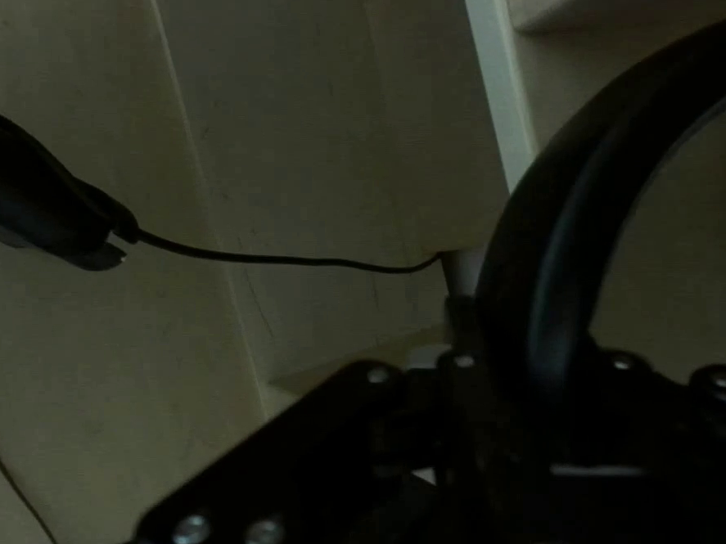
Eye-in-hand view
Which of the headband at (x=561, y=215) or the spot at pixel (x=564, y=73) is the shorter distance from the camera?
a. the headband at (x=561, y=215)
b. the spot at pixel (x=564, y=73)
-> a
